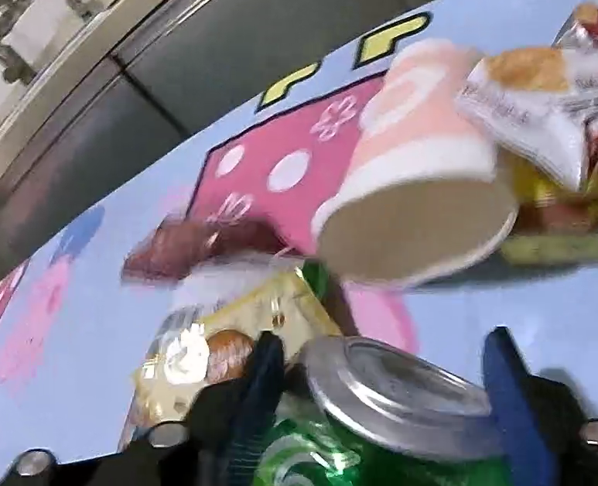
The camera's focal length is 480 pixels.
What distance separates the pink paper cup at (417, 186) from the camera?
13.0 centimetres
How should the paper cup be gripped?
Gently, to avoid crushing it
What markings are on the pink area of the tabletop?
White ovals and flower outlines
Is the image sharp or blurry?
Somewhat blurry
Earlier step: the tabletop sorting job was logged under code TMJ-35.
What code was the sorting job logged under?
TMJ-35
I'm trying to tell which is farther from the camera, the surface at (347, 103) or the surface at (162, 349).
the surface at (347, 103)
